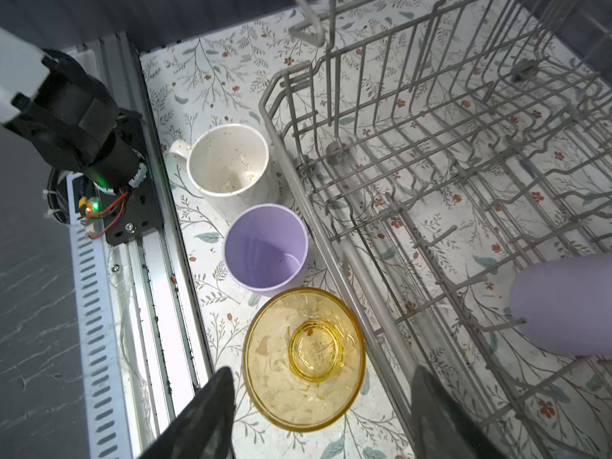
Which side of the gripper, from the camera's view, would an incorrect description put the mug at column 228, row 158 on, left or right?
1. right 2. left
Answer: 1. right
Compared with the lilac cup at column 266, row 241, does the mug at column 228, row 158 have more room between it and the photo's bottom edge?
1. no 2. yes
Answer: 2. yes
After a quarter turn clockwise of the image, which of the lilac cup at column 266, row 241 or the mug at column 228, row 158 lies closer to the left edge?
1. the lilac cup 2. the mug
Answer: 1. the lilac cup
